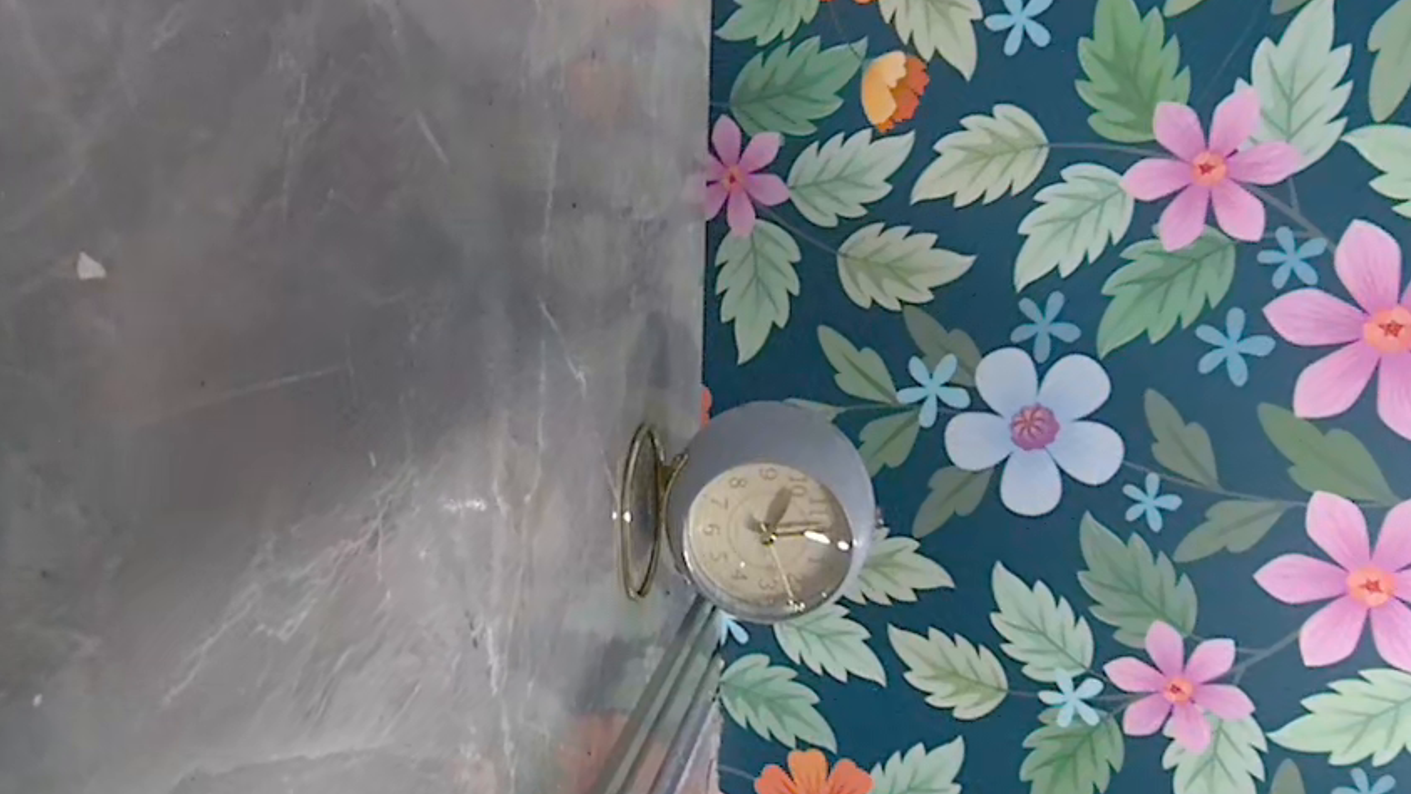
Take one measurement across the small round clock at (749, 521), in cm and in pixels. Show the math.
Actual span ≈ 8.8 cm
Edges: (732, 408), (765, 622)
Span in the image = sqrt((765 - 732)^2 + (622 - 408)^2) = 217 px
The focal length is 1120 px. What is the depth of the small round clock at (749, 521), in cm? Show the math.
Distance = focal length * actual span / span in the image = 1120 * 8.8 / 217 = 45.4 cm
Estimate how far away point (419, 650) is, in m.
0.289
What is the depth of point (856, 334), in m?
0.641
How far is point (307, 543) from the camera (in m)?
0.234
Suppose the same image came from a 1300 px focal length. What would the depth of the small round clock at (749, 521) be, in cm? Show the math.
Distance = focal length * actual span / span in the image = 1300 * 8.8 / 217 = 52.7 cm
